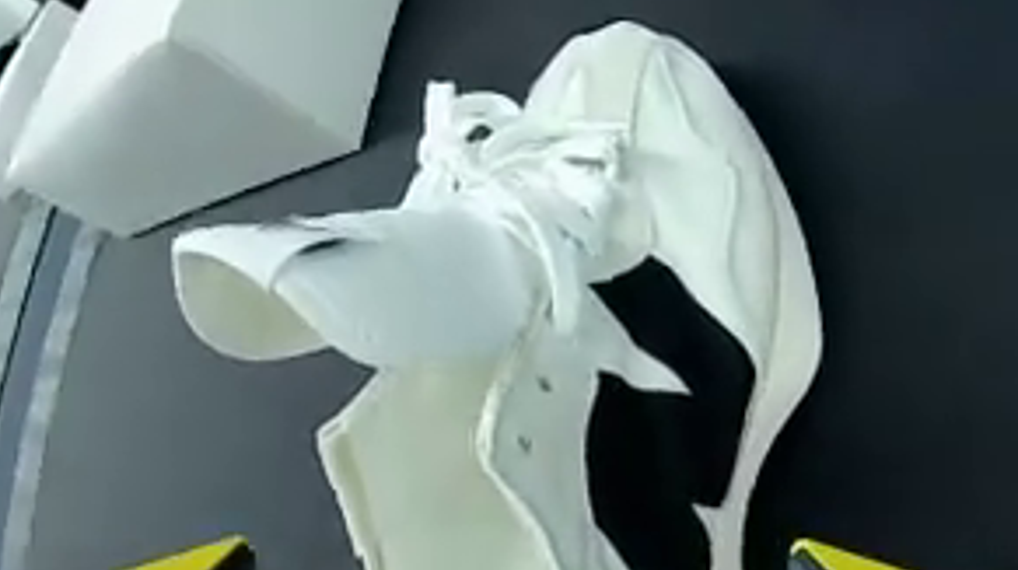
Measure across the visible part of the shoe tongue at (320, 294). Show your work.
Real size ≈ 8.3 cm
Opposite edges: (185, 308), (536, 273)
Size in the image = √((536 − 185)² + (308 − 273)²) = 353 px
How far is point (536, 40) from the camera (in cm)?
36.6
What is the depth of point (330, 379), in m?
0.371
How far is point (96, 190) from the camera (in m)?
0.538
